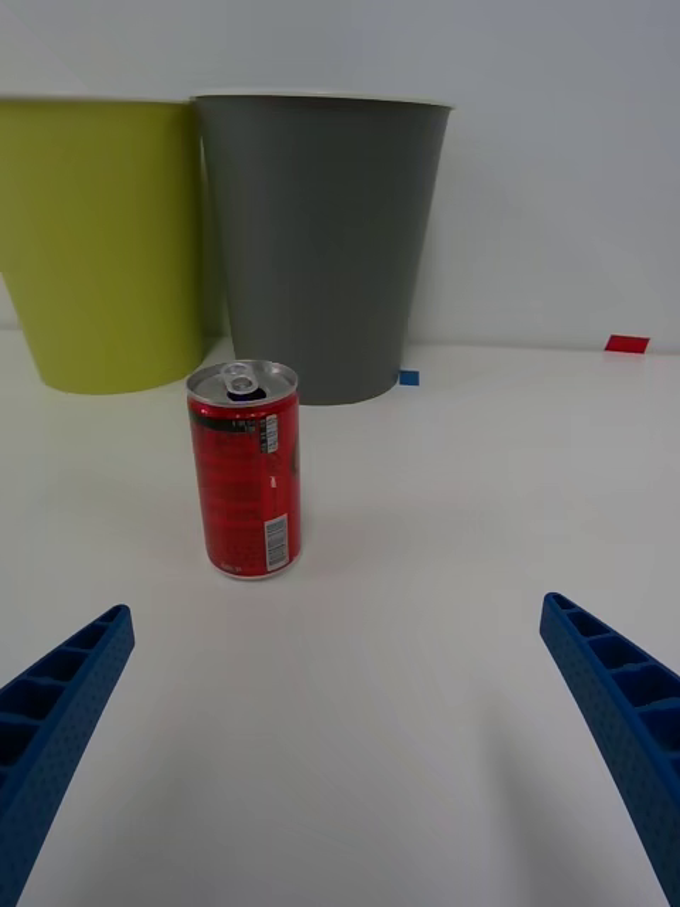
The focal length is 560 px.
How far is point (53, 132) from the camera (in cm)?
37.9
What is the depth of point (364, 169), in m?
0.380
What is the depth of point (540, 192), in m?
0.546
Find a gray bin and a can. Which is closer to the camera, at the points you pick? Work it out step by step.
Gray bin: at (319, 231), depth: about 40.2 cm
Can: at (244, 430), depth: about 24.5 cm
Depths: 24.5 < 40.2
Answer: can
